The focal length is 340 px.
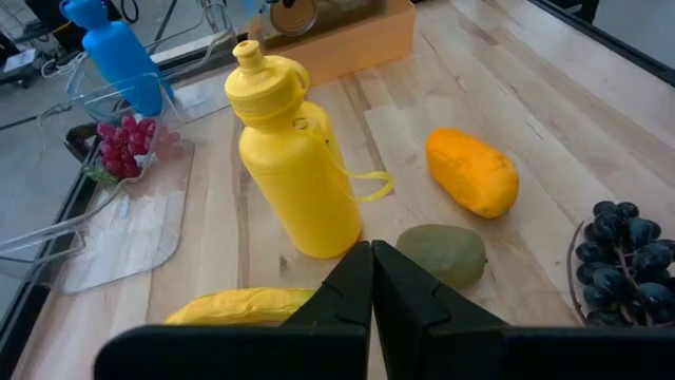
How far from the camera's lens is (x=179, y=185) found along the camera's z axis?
45.4cm

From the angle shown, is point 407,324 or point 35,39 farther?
point 35,39

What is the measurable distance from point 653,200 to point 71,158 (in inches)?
29.29

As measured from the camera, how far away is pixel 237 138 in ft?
1.616

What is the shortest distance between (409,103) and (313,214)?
0.249 m

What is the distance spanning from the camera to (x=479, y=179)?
11.45 inches

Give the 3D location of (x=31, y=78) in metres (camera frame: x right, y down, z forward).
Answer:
(-3.314, -1.228, 3.624)

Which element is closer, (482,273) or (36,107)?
(482,273)

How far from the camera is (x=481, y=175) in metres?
0.291

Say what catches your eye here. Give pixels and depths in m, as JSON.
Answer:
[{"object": "yellow bottle", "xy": [290, 168], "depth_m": 0.235}, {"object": "kiwi", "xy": [443, 253], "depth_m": 0.255}]

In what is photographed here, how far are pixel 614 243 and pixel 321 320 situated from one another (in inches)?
11.02

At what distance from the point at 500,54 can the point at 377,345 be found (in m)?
0.426

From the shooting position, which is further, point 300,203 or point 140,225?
point 140,225

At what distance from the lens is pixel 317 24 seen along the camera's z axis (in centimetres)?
63.2

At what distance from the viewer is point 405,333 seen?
2.75 inches

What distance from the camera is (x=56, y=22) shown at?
345.6 centimetres

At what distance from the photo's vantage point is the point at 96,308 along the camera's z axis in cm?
35.2

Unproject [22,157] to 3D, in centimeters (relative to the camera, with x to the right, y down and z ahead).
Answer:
(-239.8, -26.8, 255.1)
